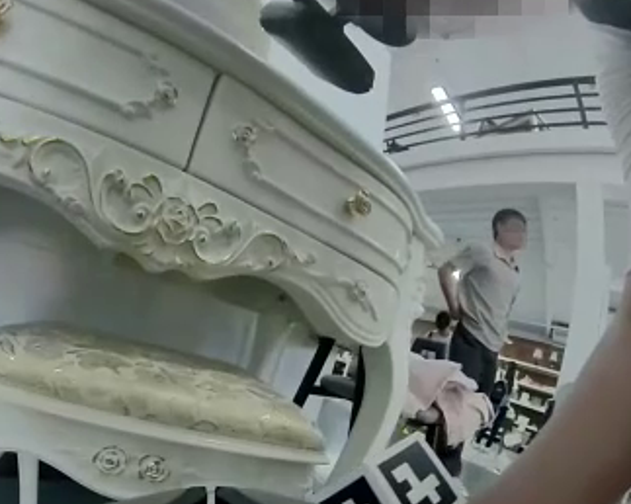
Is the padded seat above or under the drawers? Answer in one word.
Under

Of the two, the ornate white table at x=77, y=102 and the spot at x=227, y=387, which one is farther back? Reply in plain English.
I'd go with the spot at x=227, y=387.

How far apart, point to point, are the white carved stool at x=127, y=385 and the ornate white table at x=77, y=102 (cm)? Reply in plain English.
It's about 23.3 cm.

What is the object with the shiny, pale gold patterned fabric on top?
It is a cushioned stool with a carved white frame.

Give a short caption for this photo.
Ornate white dressing table with a man standing behind

